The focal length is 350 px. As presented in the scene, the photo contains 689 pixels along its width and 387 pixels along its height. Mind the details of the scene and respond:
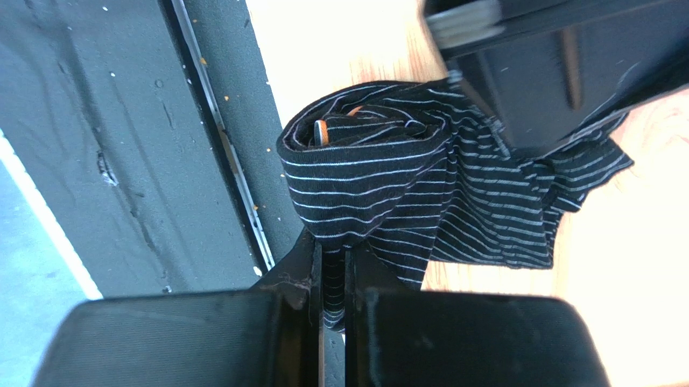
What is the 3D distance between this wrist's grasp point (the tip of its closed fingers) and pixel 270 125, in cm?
7.7

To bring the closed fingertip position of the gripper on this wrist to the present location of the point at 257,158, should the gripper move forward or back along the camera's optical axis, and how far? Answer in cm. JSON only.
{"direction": "forward", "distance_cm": 5.0}

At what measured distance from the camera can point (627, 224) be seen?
0.542 feet

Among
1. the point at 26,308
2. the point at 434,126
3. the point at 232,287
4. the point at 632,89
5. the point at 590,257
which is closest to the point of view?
the point at 632,89

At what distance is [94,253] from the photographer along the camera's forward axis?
8.56 inches

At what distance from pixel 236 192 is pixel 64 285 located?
0.154 m

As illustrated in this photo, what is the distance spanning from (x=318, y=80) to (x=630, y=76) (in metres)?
0.113

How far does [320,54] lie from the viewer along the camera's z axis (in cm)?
15.5

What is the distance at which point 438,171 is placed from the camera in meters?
0.138

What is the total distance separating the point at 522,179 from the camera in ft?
0.450

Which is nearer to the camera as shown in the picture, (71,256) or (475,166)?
(475,166)

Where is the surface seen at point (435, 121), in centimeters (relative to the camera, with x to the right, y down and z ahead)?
(3.7, -2.7, 13.4)

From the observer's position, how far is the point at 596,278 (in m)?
0.179

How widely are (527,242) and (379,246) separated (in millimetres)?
72

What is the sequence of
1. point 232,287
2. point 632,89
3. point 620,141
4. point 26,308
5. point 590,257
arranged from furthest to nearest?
point 26,308, point 232,287, point 590,257, point 620,141, point 632,89

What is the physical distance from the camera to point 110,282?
8.90 inches

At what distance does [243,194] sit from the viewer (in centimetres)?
20.5

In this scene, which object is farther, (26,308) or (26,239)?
(26,308)

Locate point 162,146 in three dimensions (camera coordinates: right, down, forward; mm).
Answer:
(-94, -24, 183)

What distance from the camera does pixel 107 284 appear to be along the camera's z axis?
0.745 ft

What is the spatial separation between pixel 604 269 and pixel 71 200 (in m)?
0.297

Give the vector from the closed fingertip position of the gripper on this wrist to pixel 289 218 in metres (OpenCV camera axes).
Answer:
(-0.030, -0.001, 0.063)

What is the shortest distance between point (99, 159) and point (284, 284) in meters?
0.164

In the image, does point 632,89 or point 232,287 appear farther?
point 232,287

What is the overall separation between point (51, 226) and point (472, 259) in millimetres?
249

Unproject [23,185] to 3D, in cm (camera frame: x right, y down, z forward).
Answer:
(-18.7, -0.4, 20.3)

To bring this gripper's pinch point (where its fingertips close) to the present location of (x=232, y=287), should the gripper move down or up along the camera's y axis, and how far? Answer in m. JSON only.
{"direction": "down", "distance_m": 0.044}
